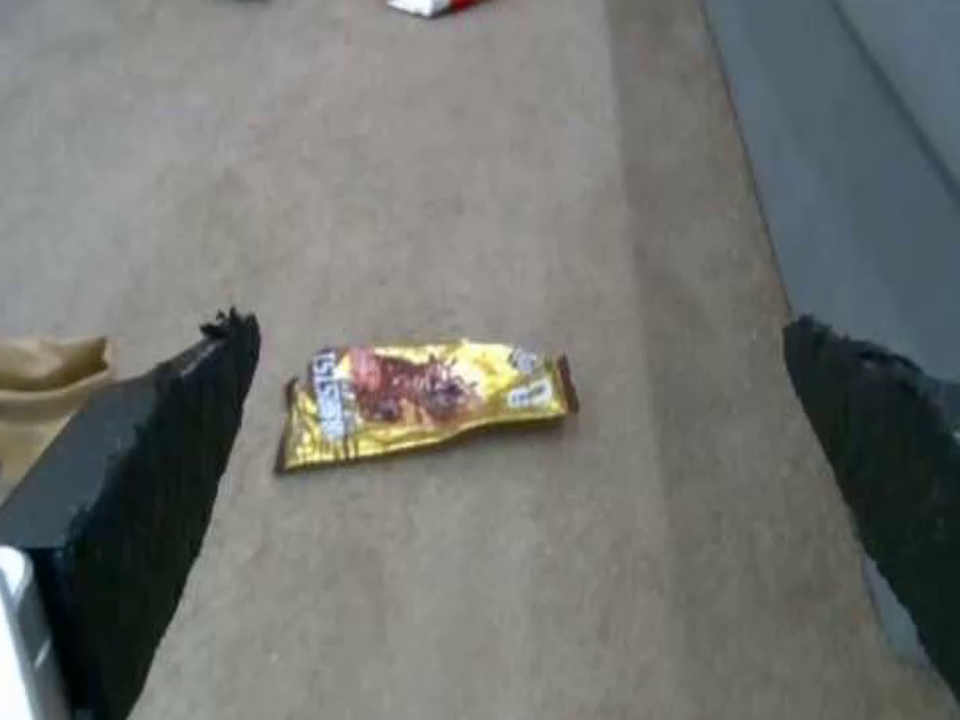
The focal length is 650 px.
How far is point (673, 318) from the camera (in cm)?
50.6
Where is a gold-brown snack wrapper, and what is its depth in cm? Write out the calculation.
Pixel: (366, 400)
Edge pixels: (288, 413), (568, 368)
Span in the image = √((568 - 288)² + (413 - 368)²) = 284 px
True span ≈ 19.6 cm
Depth = focal length · true span / span in the image = 650 · 19.6 / 284 = 44.9 cm
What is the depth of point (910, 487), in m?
0.09
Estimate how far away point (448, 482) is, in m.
0.42
